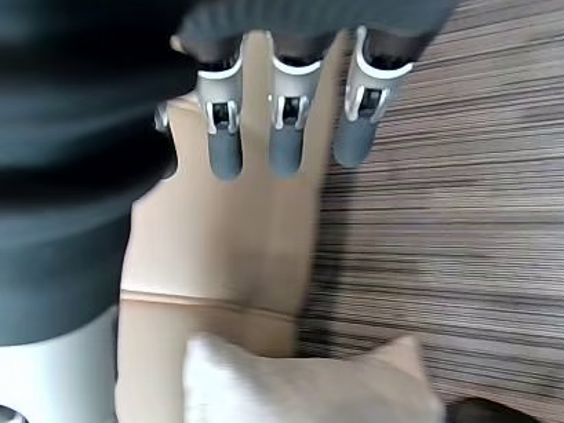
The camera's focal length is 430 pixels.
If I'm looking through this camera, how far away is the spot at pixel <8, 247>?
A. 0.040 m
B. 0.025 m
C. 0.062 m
C. 0.062 m
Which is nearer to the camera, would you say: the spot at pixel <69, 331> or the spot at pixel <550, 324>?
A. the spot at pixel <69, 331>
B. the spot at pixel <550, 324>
A. the spot at pixel <69, 331>
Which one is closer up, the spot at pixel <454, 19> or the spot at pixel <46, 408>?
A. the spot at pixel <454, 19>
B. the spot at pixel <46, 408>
B. the spot at pixel <46, 408>
